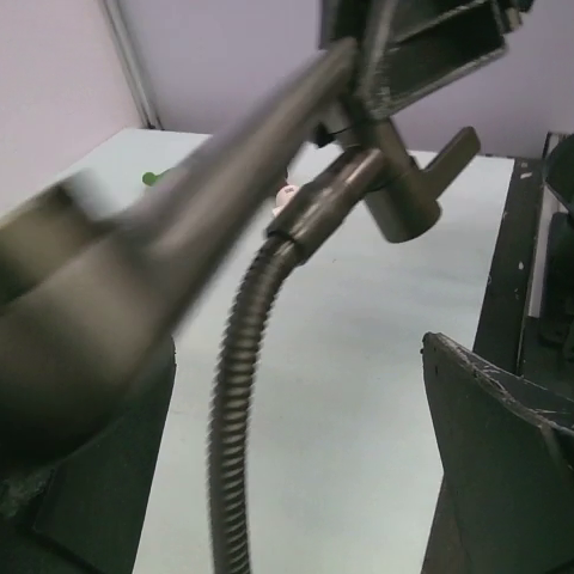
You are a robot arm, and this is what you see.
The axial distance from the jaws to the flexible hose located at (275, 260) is 27 mm.
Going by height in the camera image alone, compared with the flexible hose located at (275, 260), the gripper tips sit lower.
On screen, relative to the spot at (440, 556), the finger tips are higher.
